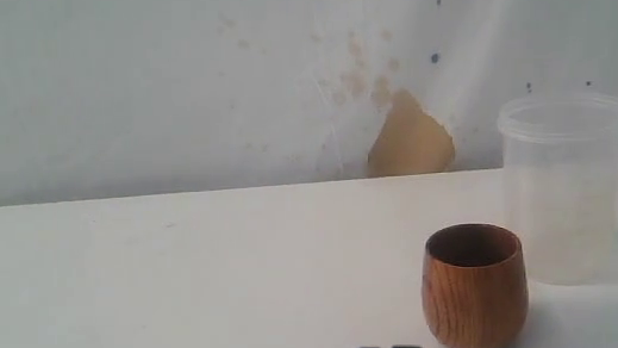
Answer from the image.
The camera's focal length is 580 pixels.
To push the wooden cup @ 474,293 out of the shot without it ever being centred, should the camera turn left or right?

left

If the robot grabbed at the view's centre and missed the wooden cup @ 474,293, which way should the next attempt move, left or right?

right

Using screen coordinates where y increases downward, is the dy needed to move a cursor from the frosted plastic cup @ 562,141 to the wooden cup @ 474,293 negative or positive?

positive

